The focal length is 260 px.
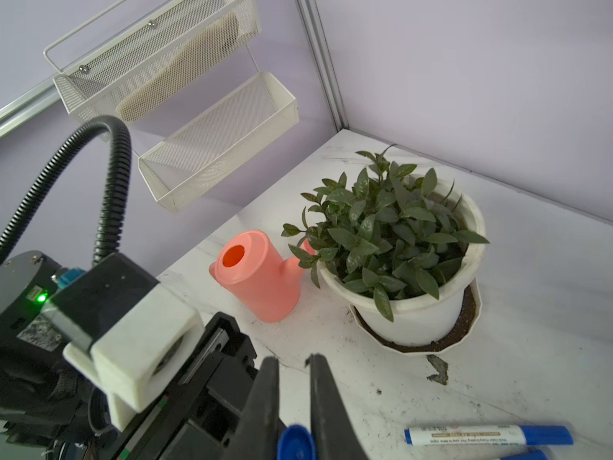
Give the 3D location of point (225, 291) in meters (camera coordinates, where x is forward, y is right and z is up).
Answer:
(0.518, -0.165, -0.116)

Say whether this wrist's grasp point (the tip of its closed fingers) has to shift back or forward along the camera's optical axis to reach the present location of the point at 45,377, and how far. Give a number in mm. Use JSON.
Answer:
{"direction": "forward", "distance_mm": 51}

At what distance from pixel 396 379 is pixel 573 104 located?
0.368 meters

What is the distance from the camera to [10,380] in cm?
13.7

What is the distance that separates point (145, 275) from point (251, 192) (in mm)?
641

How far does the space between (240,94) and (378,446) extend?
0.616 metres

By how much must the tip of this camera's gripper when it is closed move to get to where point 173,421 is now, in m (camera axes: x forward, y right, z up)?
(0.034, -0.061, -0.043)

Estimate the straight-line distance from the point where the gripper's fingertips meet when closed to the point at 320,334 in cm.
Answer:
31.3

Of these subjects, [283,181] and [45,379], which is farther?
[283,181]

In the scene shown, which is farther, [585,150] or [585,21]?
[585,150]

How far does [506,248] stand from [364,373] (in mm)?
248

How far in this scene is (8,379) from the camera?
0.444ft

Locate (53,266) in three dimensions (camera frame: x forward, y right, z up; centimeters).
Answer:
(14.6, -15.2, -2.0)

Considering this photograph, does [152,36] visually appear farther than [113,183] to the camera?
Yes

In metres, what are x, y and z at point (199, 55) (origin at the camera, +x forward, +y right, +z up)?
(0.405, -0.176, 0.267)

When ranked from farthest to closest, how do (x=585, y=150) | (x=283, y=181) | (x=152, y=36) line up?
(x=283, y=181) → (x=152, y=36) → (x=585, y=150)

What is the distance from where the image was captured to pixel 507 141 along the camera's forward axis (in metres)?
0.405

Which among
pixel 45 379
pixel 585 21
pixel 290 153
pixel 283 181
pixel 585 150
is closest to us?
pixel 45 379

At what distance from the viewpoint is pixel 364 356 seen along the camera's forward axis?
1.152 feet

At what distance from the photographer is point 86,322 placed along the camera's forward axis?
8.4 centimetres

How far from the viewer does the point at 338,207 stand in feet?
0.917

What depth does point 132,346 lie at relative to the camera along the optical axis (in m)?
0.085

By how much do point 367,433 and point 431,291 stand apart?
0.632 feet

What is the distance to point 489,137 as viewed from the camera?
1.391 feet

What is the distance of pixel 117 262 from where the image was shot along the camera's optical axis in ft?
0.328

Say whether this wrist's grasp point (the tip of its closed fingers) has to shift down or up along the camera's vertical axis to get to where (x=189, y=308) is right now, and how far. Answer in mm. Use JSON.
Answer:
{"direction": "up", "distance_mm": 19}

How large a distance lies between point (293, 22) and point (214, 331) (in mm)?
650
